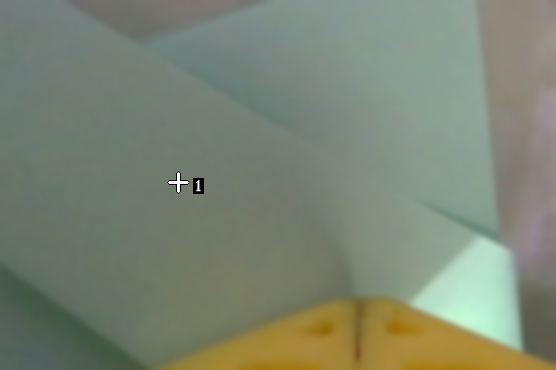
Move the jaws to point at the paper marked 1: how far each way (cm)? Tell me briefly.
Approximately 2.2 centimetres left and 3.1 centimetres up.
